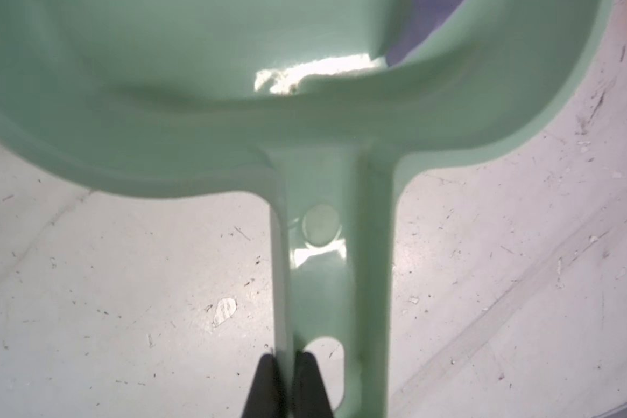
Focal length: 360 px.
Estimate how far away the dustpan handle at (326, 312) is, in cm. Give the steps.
Physical size ≈ 2.7 cm
Endpoints: (274, 312), (389, 314)
Apparent size = √((389 − 274)² + (314 − 312)²) = 115 px
Depth = focal length × physical size ÷ apparent size = 360 × 2.7 ÷ 115 = 8.5 cm
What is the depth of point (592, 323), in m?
0.281
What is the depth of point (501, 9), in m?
0.095
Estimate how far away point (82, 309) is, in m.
0.209
